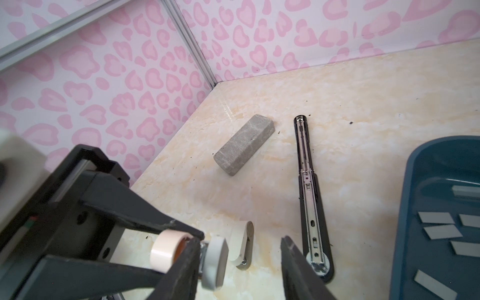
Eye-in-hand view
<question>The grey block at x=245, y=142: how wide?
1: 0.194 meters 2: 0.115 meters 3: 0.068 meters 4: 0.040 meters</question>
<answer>3</answer>
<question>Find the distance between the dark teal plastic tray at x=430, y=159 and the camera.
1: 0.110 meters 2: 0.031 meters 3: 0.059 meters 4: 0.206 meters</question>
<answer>4</answer>
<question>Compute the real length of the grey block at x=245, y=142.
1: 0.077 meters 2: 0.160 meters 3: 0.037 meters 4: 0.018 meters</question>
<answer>2</answer>
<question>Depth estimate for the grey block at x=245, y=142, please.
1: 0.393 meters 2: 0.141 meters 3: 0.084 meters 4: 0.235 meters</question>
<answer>1</answer>
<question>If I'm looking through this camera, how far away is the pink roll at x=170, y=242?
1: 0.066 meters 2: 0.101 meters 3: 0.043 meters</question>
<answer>2</answer>
